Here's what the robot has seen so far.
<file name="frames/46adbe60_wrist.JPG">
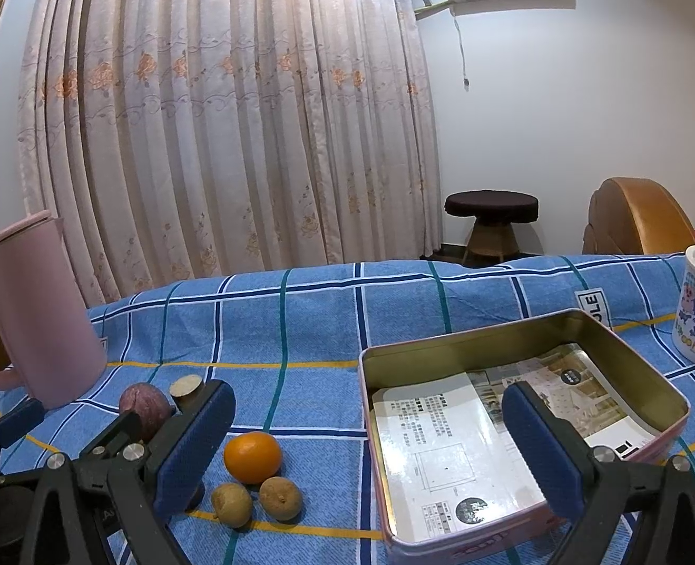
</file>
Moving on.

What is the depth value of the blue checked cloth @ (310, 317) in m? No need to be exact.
~0.31 m
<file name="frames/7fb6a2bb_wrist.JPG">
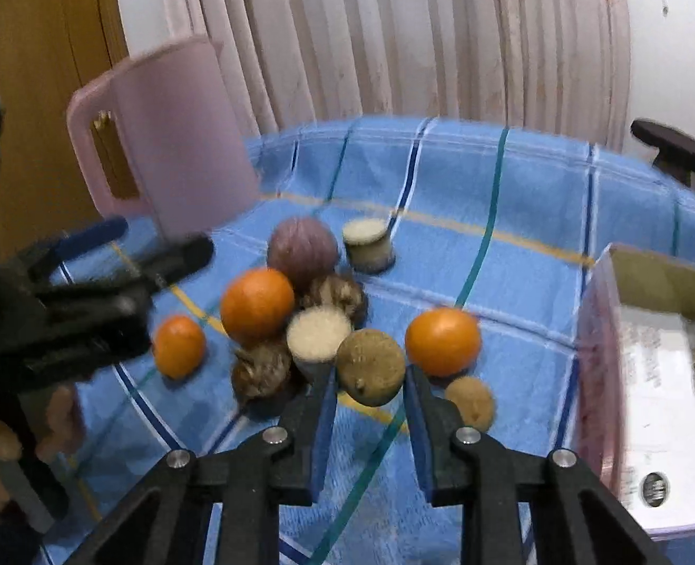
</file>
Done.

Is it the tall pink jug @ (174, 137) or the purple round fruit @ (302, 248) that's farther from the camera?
The tall pink jug
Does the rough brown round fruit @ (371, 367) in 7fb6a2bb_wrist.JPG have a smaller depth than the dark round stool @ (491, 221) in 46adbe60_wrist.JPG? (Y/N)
Y
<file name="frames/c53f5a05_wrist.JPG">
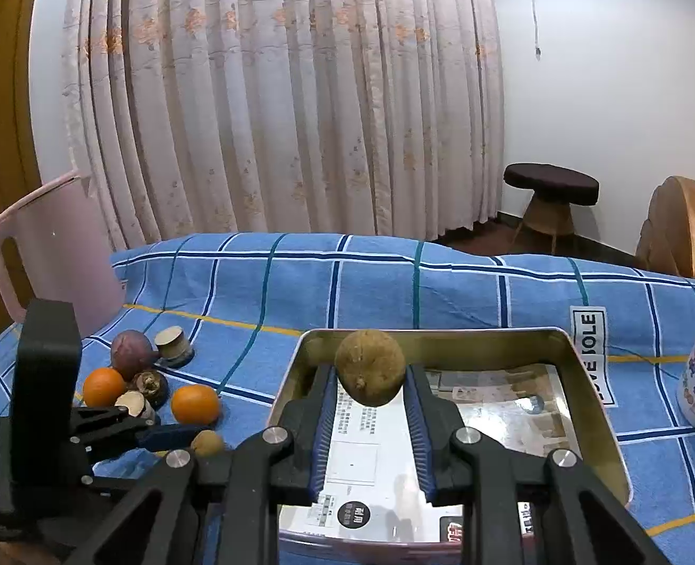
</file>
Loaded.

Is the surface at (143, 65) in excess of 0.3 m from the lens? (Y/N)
Y
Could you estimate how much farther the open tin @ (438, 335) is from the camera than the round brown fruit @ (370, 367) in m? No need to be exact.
~0.11 m
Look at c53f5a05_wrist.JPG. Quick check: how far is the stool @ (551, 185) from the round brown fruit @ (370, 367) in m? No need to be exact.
~1.82 m
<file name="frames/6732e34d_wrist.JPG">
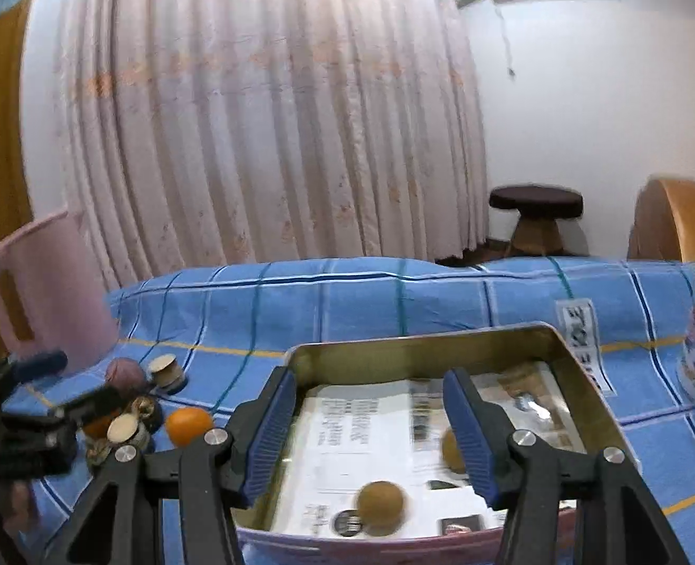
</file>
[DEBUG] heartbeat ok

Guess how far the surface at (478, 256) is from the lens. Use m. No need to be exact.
~2.15 m
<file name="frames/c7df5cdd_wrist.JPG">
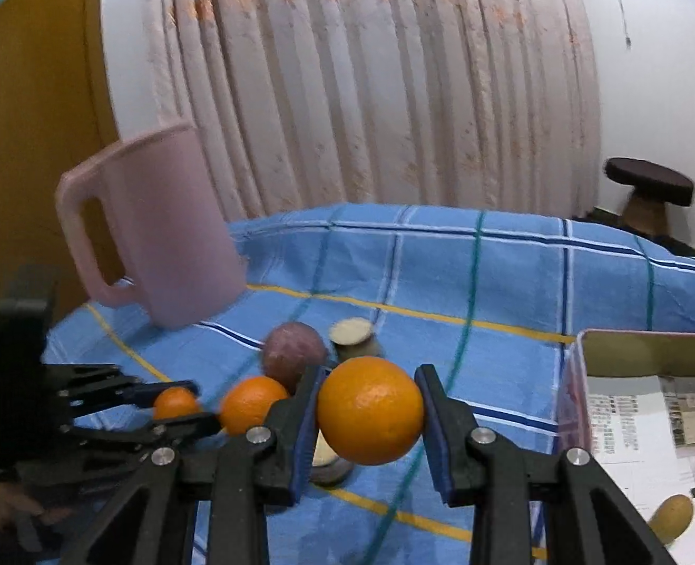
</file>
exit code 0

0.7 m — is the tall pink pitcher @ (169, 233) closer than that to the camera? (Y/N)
Y
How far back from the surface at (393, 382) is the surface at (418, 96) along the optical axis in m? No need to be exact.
~0.93 m
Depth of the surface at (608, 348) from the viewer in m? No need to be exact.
~0.15 m
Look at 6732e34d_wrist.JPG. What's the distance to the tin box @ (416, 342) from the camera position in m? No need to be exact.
~0.23 m
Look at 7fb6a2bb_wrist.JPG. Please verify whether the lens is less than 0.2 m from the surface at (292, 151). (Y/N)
N
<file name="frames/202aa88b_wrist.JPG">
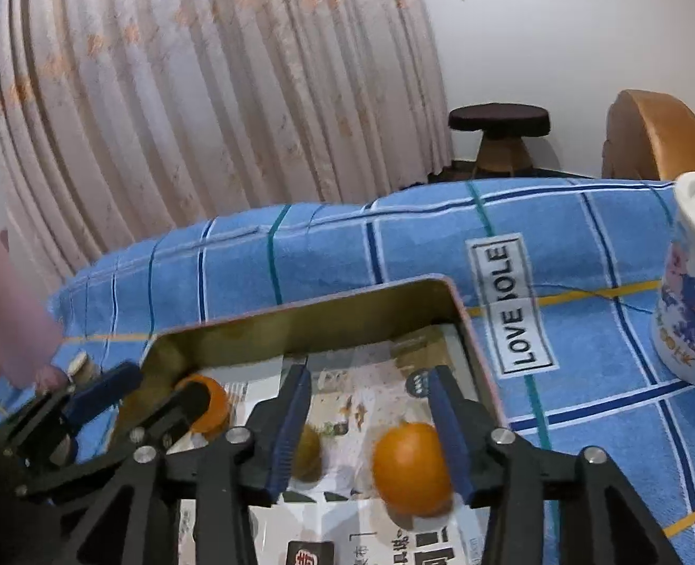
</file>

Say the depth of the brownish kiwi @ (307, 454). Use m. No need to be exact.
~0.14 m
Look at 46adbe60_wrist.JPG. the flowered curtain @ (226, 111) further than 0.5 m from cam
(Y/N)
Y
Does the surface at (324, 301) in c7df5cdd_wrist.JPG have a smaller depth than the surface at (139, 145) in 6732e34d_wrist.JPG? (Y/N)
Y
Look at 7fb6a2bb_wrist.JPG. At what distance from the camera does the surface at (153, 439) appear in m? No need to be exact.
~0.15 m
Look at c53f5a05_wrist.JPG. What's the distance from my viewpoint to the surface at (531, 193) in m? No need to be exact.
~2.06 m
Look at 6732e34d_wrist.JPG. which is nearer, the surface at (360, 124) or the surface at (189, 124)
The surface at (189, 124)
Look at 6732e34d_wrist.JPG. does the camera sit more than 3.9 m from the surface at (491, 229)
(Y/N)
N
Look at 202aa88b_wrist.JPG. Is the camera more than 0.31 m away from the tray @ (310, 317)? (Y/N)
N
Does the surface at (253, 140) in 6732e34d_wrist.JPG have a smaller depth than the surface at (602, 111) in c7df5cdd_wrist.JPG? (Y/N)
Y
